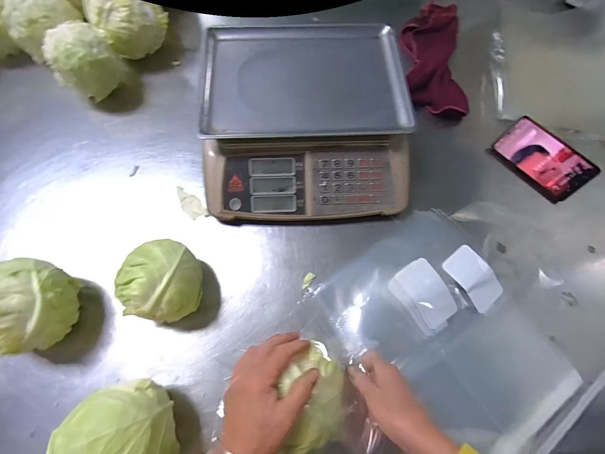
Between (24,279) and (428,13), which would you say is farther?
(428,13)

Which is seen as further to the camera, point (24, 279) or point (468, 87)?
point (468, 87)

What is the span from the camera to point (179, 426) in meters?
0.394

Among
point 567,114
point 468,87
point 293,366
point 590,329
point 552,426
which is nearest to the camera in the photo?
point 293,366

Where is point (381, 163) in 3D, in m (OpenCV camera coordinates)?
(0.127, -0.102, 0.466)

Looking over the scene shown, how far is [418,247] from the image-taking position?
0.471 meters

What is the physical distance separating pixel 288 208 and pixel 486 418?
1.352 feet

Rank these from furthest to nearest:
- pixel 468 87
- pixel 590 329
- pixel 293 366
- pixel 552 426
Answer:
1. pixel 468 87
2. pixel 590 329
3. pixel 552 426
4. pixel 293 366

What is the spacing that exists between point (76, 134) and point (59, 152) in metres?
0.045

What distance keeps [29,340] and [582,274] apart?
82.1 cm

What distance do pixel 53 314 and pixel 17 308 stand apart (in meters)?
0.037

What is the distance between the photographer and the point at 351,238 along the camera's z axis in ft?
1.612

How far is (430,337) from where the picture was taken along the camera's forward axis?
43.3cm

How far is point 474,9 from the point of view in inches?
26.40

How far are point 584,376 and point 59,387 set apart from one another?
74.1 centimetres

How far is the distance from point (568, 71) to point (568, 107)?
7.6cm

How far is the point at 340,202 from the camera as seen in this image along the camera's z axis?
476 mm

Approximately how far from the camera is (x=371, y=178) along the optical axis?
46.9cm

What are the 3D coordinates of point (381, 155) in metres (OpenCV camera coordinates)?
(0.127, -0.114, 0.464)

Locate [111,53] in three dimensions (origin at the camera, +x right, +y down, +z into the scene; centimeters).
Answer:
(-32.8, -29.8, 49.7)

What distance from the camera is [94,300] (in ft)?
1.414

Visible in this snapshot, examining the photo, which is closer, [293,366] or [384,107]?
[293,366]

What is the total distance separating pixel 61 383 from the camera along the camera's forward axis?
1.276ft
